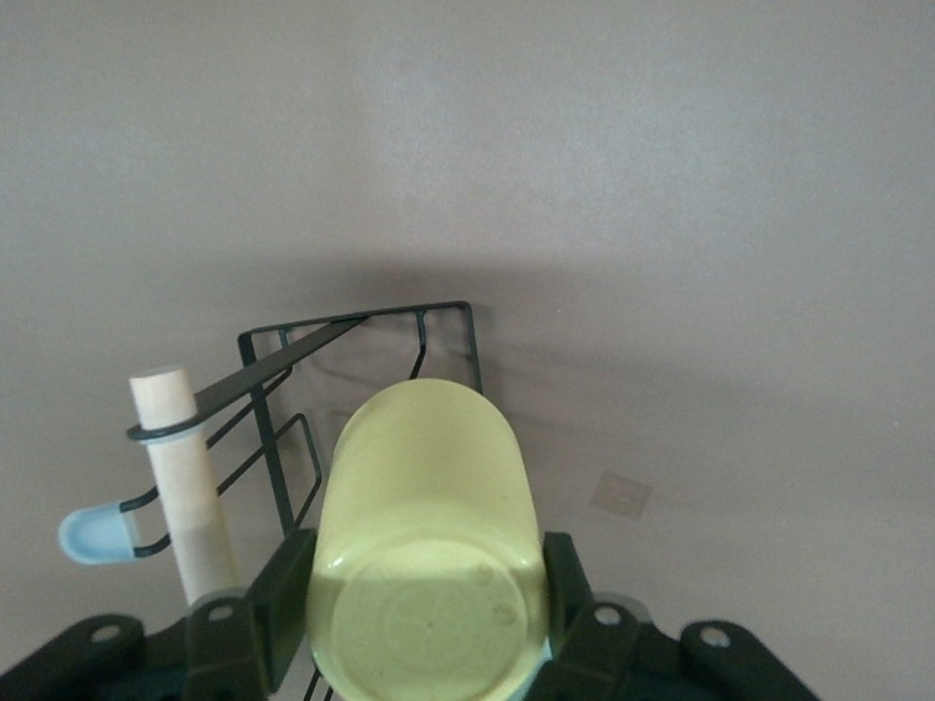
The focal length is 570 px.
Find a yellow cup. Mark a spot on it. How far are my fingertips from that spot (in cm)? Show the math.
Where the fingertips would meet: at (433, 558), depth ≈ 16.4 cm
Yellow cup: at (430, 609), depth ≈ 13.2 cm
Forward = object depth - fingertip depth = 13.2 - 16.4 = -3.2 cm
Right of the fingertips ≈ 0.1 cm
Down from the fingertips ≈ 0.0 cm
Distance = √(forward² + right² + down²) = √((-3.2)² + 0.1² + 0.0²) = 3.2 cm
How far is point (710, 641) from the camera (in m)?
0.10
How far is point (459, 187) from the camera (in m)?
0.29
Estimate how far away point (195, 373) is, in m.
0.33
